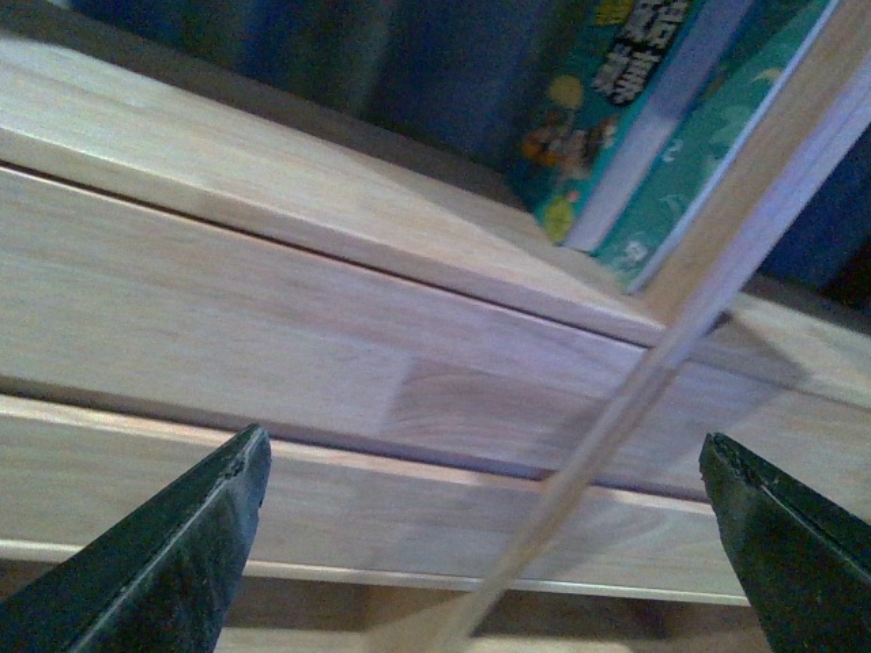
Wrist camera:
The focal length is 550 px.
fingertip-to-book seen at (779, 30) lateral offset: Right 21 cm.
remaining stroke from the jaw tips to the book seen at (779, 30): 31 cm.
